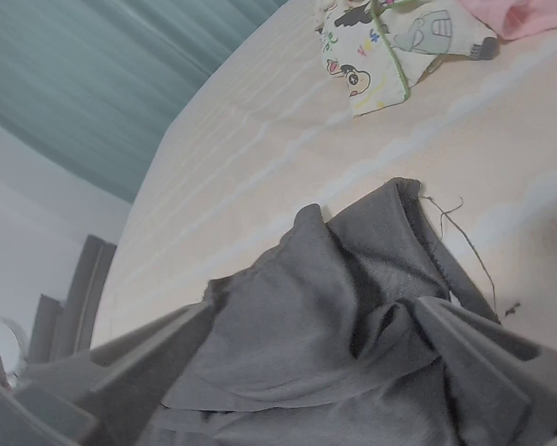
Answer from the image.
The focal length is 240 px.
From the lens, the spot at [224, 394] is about 16.2 cm away.
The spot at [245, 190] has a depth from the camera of 27.5 cm.
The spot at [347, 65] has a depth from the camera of 19.3 cm.
